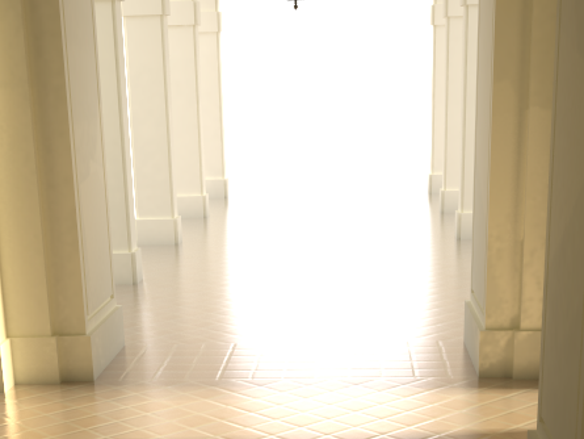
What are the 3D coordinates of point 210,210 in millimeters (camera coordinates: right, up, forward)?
(-1693, 147, 24472)

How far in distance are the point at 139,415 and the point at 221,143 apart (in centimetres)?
1803

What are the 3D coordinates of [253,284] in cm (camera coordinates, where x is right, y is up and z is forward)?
(-51, -86, 1544)

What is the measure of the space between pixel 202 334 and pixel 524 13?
470cm

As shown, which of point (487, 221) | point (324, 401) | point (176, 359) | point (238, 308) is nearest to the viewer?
point (324, 401)

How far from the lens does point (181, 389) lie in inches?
397

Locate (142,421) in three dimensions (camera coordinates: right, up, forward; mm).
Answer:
(-1206, -1599, 9135)

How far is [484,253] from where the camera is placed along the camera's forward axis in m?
10.4

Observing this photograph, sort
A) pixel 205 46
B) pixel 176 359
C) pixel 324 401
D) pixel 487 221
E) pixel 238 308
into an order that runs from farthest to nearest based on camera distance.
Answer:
pixel 205 46, pixel 238 308, pixel 176 359, pixel 487 221, pixel 324 401

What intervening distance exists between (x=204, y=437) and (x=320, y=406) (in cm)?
120

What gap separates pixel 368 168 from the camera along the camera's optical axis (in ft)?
113

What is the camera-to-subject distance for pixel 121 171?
15555 millimetres

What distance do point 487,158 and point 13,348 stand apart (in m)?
4.53

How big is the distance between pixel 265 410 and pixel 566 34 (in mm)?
4112

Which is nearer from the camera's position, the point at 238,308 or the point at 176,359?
the point at 176,359

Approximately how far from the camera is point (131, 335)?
12.4 meters

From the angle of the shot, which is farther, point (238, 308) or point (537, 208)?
point (238, 308)

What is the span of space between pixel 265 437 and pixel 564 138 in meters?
3.39

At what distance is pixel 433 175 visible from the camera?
26778mm

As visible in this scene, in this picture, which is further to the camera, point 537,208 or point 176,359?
point 176,359

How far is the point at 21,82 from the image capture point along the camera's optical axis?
10154 millimetres

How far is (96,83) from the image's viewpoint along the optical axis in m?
11.4

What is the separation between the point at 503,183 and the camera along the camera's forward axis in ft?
33.2
